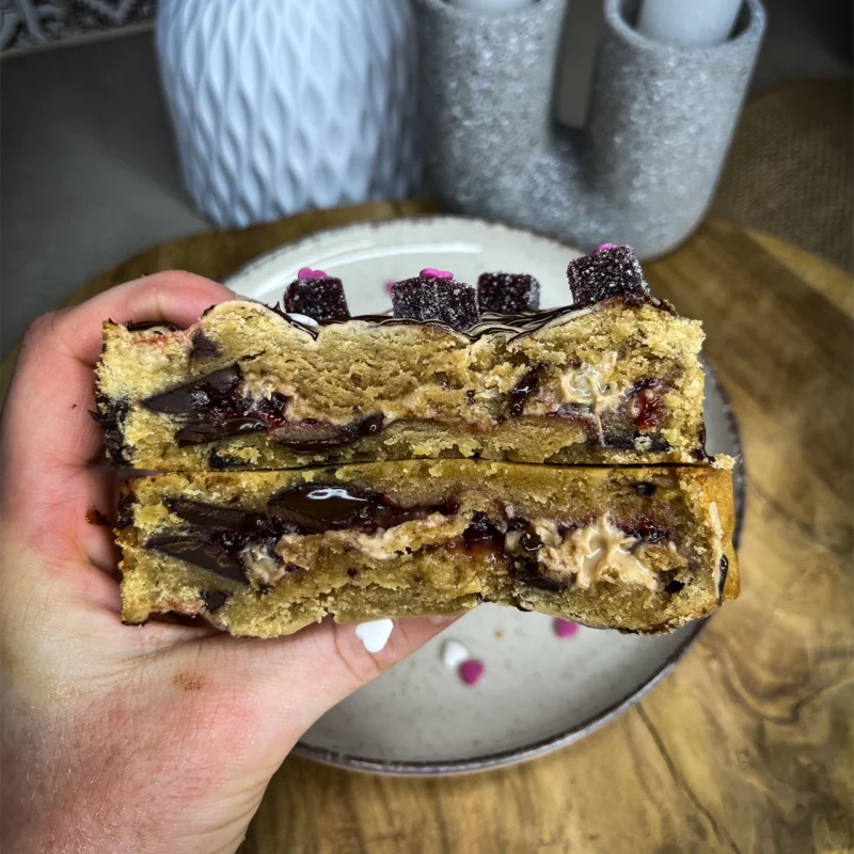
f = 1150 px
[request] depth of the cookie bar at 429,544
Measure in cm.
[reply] 20.3
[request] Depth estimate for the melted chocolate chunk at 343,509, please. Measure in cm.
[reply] 20.3
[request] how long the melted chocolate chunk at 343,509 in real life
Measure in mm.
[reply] 32
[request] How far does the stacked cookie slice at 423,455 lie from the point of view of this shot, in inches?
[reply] 8.1
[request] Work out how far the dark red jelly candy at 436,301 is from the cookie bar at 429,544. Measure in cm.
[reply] 4.4
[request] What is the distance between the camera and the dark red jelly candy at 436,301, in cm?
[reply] 20.8
